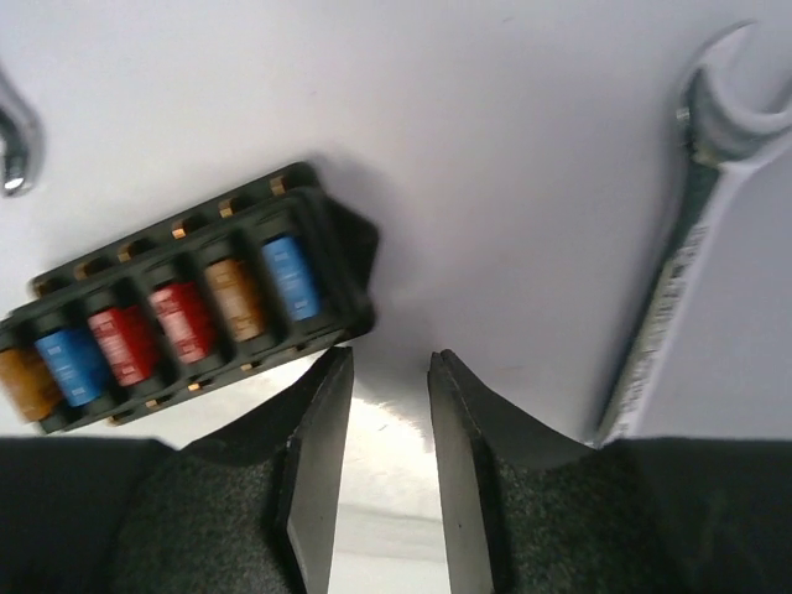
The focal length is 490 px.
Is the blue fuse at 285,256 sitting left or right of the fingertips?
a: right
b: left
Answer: b
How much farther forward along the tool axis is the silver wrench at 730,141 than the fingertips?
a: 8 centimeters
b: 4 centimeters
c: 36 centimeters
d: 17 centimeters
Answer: b
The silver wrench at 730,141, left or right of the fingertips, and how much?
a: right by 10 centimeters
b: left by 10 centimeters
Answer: a
